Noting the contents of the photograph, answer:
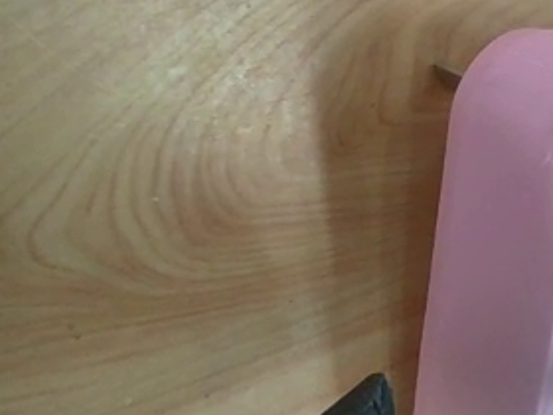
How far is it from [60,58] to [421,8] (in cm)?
6.1

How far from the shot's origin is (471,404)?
0.485 feet

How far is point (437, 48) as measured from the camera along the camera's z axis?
0.160 metres

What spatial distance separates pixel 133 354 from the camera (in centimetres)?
15.2

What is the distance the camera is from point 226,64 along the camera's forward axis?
0.145 meters

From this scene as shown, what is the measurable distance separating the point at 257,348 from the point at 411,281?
0.110 ft

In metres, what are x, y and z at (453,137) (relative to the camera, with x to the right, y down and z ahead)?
(0.029, -0.012, 0.138)

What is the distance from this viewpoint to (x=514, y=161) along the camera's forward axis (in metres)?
0.125

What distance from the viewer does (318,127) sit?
0.507 feet

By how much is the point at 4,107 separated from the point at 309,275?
57 millimetres

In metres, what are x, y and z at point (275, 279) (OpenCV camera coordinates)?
(0.000, 0.013, 0.159)

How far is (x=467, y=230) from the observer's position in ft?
0.449

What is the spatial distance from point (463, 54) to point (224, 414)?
81 millimetres

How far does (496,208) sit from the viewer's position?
0.130 meters

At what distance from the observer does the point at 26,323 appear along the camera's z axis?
0.472 feet

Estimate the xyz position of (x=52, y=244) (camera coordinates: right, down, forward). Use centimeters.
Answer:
(-3.2, 0.6, 14.2)

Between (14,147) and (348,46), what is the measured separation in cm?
5.5

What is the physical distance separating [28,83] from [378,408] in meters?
0.068
